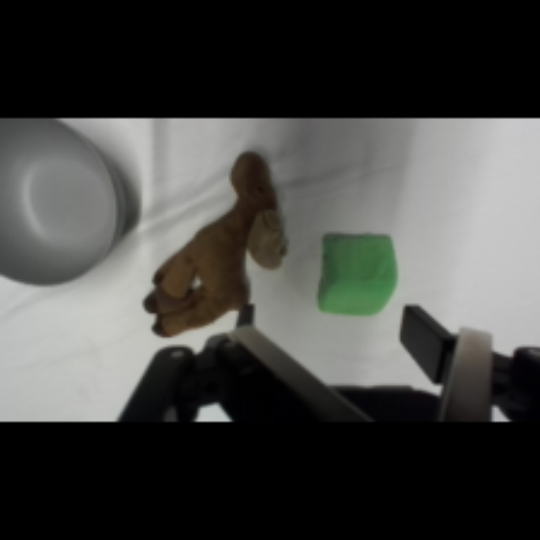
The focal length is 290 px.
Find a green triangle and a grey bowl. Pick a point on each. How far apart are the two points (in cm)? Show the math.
Green triangle: pixel (357, 273), depth ≈ 31.8 cm
Grey bowl: pixel (54, 198), depth ≈ 34.0 cm
Difference in the image plane ≈ 35.8 cm
Depth difference = 34.0 − 31.8 = 2.2 cm
Straight-line distance = √(difference in the image plane² + depth difference²) = √(35.8² + 2.2²) = 35.9 cm
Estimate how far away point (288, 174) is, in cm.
33.4
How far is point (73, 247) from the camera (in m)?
0.352
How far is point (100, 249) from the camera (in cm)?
34.6
